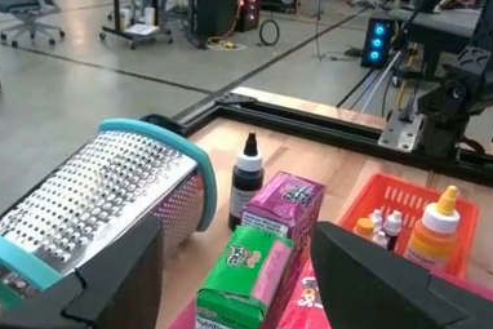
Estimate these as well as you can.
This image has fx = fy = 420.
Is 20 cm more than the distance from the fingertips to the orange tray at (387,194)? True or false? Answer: False.
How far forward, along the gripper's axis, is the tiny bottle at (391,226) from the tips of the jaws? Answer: 29 cm from the fingertips.
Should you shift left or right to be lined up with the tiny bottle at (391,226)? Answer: The tiny bottle at (391,226)? right.
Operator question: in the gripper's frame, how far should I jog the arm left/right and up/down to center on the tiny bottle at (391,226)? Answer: In gripper coordinates, pointing the fingers straight at the tiny bottle at (391,226) calls for a shift of 19 cm right and 16 cm down.
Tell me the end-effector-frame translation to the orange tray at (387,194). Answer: Go 21 cm right, 15 cm down and 36 cm forward.
